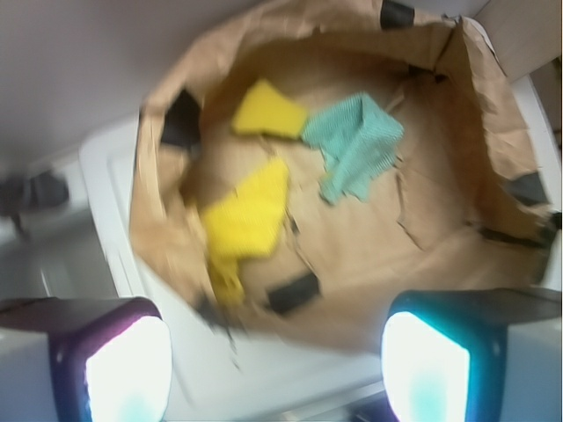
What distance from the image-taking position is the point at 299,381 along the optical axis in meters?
0.258

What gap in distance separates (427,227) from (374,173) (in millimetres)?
66

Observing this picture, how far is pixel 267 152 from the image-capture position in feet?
0.819

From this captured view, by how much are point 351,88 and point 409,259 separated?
155mm

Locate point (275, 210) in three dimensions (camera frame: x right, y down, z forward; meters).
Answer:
(0.007, -0.004, 0.240)

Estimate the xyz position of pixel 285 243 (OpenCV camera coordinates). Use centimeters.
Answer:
(1.5, 2.5, 24.9)

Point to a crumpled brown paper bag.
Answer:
[440,255]

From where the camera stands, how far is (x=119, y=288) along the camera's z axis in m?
0.265

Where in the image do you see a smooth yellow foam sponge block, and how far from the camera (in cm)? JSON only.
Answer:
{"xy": [265, 111], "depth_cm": 23.2}

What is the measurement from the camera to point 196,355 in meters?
0.260

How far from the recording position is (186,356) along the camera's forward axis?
260mm

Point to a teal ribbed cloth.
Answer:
(361,145)

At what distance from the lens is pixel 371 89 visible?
0.801 ft

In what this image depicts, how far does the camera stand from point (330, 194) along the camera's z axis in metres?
0.245

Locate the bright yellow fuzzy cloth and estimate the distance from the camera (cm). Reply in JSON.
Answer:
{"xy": [248, 215], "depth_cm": 24.0}

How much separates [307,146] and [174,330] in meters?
0.203

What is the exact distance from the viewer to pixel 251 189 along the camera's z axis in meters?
0.241

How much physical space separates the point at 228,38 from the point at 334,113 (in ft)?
0.326
